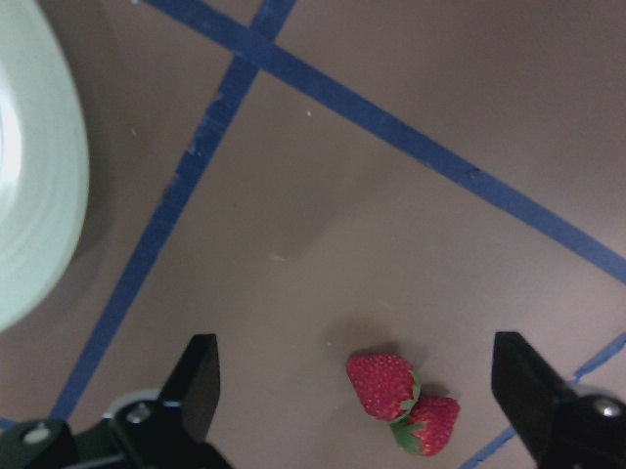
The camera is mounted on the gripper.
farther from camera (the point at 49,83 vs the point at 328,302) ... The point at 328,302
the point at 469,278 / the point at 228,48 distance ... 6 inches
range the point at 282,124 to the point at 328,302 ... 3 inches
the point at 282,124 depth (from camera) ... 7 inches
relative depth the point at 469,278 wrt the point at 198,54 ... 2 inches
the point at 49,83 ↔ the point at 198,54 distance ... 2 inches
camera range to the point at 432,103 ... 7 inches
